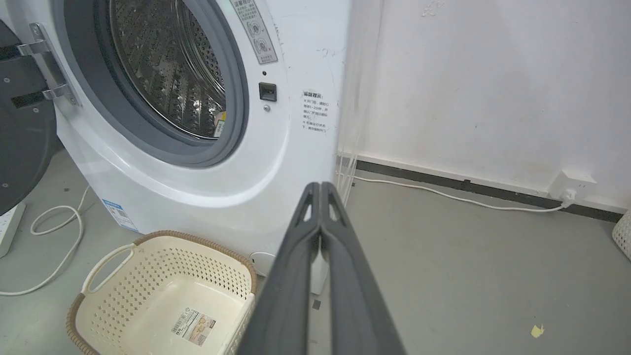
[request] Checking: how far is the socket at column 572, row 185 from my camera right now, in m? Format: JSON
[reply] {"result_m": 0.723}
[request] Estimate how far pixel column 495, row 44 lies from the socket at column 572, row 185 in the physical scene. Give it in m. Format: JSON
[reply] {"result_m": 0.524}
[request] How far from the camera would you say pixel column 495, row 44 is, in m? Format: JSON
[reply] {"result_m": 0.599}
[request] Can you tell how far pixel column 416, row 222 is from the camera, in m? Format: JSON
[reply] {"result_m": 0.763}
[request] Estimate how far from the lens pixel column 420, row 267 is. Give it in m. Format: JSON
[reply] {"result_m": 0.644}
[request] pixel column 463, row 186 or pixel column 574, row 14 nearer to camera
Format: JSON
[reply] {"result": "pixel column 574, row 14"}
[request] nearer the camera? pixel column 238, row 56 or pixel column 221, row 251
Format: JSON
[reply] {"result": "pixel column 238, row 56"}
